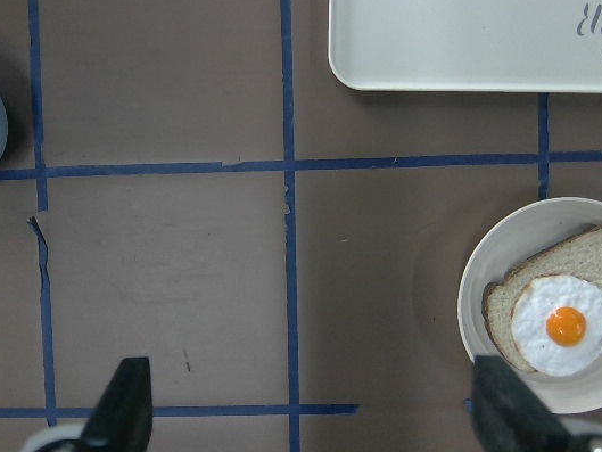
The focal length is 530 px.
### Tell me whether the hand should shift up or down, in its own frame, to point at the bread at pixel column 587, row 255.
down

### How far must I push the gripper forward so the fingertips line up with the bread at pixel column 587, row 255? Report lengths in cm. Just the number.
31.7

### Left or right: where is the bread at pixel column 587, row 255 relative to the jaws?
right

